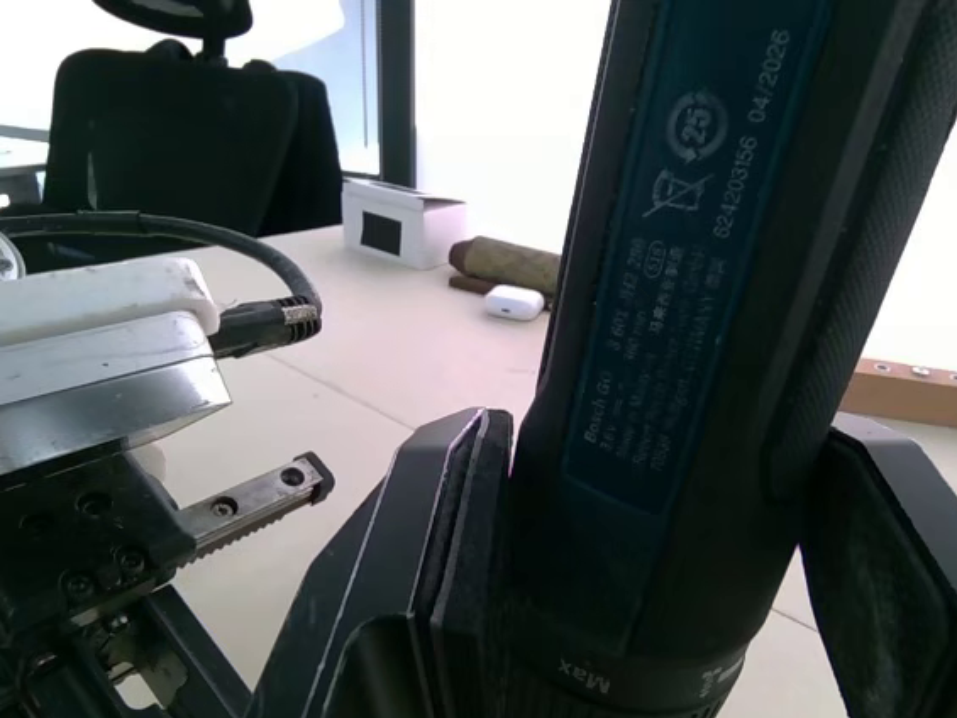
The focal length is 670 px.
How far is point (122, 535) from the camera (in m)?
0.132
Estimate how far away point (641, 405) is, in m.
0.070
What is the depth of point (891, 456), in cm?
7.1
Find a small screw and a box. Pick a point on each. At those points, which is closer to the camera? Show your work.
Small screw: pixel (77, 585), depth: about 12.7 cm
Box: pixel (400, 224), depth: about 70.2 cm
Compare the depths: 12.7 < 70.2
Answer: small screw
